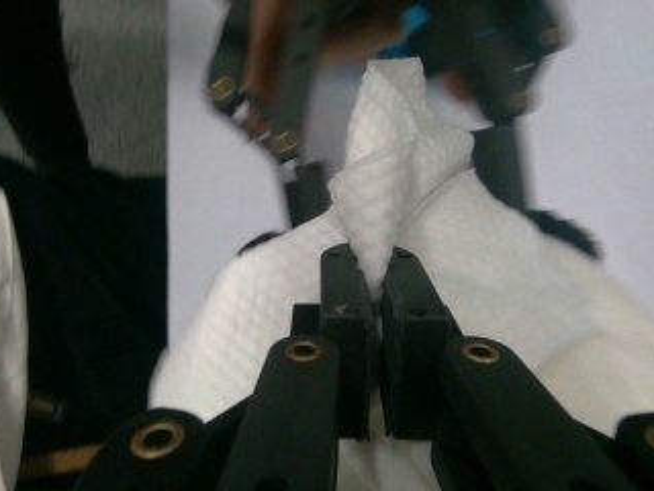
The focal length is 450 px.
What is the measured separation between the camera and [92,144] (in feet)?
3.512

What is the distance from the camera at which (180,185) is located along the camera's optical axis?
236 mm

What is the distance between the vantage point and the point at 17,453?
0.762 feet

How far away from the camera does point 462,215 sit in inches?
4.74

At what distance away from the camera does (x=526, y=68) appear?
141mm

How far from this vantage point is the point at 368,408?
3.19 inches

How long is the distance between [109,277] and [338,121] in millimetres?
178

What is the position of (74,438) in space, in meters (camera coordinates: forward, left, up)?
(0.262, 0.151, -0.116)

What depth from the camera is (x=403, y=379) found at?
0.075 m

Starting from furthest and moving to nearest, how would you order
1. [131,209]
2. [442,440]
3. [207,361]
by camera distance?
[131,209] → [207,361] → [442,440]

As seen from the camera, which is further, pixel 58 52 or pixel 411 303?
pixel 58 52

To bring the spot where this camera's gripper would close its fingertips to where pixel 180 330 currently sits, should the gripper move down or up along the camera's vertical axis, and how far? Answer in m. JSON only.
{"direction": "down", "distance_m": 0.033}

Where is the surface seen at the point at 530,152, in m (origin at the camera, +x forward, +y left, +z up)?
(0.256, -0.117, 0.053)

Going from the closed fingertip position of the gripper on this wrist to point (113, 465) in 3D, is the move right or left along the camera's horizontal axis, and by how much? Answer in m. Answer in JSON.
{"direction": "left", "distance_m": 0.031}

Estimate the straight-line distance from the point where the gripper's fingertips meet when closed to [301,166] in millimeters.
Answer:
37

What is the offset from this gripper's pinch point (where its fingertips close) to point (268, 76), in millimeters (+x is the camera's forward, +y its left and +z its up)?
(18, 24, 56)

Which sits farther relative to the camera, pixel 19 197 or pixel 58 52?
pixel 58 52

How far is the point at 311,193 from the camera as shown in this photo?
4.88 inches

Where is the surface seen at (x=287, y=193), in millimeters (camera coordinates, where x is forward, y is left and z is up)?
(128, 11, 15)

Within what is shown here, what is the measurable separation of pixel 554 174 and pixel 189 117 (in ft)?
0.692

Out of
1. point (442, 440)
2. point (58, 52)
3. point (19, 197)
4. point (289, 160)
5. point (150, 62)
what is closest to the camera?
point (442, 440)

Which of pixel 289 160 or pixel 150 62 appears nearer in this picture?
pixel 289 160

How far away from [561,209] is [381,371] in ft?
0.647

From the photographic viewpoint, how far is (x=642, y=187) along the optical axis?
0.816 feet

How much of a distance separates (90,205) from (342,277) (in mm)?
283

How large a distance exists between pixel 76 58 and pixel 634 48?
1.304 m

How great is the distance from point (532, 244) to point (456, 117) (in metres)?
0.166
